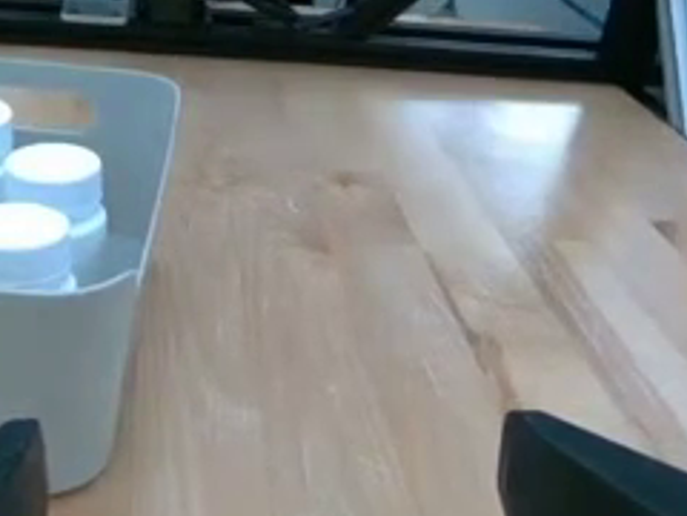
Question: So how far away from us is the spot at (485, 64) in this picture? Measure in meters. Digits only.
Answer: 0.782

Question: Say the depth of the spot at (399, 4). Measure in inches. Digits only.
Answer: 30.1

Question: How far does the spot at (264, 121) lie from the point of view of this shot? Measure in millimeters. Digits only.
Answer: 622

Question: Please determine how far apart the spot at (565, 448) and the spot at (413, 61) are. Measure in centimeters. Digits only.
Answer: 69.5

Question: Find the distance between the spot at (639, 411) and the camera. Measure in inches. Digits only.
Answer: 15.4

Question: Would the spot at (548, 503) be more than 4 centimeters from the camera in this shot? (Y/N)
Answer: Y

